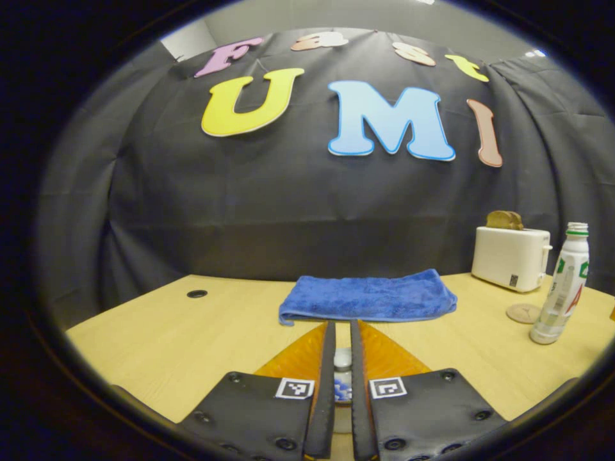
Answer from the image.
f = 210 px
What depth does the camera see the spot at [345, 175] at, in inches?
20.7 inches

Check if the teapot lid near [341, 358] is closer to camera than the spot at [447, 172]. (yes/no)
yes

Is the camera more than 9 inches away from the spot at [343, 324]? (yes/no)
yes

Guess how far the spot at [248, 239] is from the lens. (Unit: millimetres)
584 millimetres

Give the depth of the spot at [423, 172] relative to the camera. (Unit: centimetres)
49.2 centimetres

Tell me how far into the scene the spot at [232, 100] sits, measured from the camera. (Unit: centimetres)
55.2 centimetres

